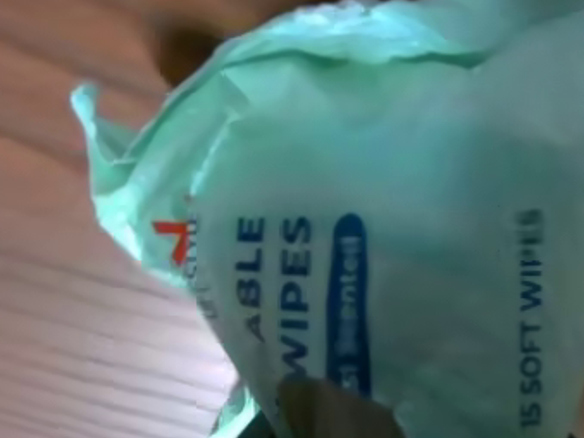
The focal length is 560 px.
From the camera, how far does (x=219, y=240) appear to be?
0.079 metres

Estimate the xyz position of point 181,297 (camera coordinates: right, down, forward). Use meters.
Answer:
(-0.019, 0.014, 0.102)

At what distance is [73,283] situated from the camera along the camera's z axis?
105mm

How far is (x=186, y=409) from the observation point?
4.22 inches

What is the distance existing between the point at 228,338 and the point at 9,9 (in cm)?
6.3

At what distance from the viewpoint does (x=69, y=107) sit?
98 mm

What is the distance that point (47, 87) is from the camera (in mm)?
98

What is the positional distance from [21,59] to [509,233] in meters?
0.080

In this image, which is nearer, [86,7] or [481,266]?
[481,266]

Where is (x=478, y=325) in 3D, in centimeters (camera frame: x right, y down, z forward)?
(2.4, 1.4, 6.9)

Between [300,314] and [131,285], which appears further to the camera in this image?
[131,285]

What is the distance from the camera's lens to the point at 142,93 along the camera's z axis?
9.5 cm

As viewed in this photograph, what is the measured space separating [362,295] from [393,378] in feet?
0.037

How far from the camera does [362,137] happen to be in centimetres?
7.7

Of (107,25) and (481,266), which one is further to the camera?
(107,25)

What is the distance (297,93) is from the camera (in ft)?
0.266

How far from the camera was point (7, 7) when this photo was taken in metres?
0.096

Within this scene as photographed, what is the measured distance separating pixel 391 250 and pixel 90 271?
0.057 metres

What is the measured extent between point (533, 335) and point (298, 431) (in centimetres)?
3.3

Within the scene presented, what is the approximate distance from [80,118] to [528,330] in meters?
0.077

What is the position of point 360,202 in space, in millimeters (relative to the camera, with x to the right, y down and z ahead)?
(9, -2, 74)
